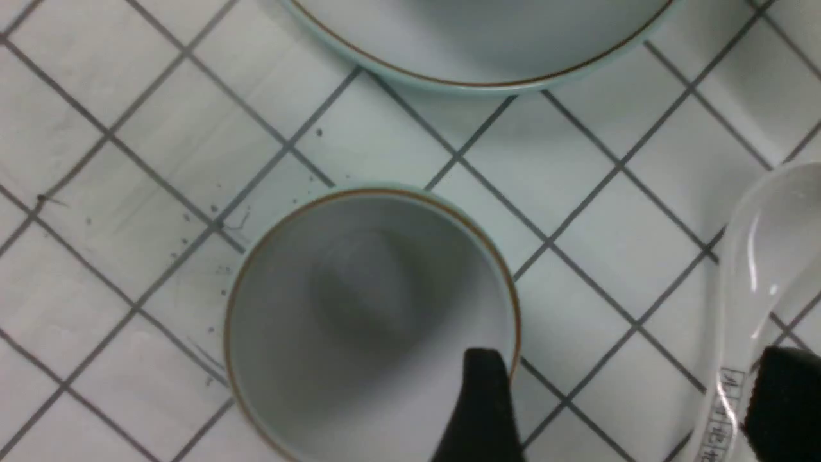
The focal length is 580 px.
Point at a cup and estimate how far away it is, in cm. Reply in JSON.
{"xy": [365, 308], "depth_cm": 21.6}
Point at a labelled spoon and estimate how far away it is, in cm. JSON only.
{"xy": [757, 256], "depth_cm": 22.1}
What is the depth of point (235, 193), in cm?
21.3
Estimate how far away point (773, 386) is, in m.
0.101
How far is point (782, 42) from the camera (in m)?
0.226
